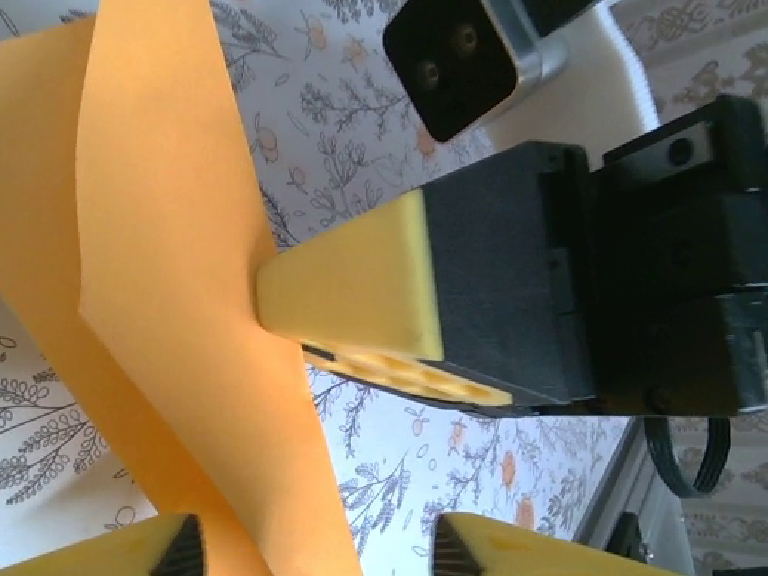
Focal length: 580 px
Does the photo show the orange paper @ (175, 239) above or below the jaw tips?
above
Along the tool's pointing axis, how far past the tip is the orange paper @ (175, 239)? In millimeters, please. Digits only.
42
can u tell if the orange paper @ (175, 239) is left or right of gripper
left
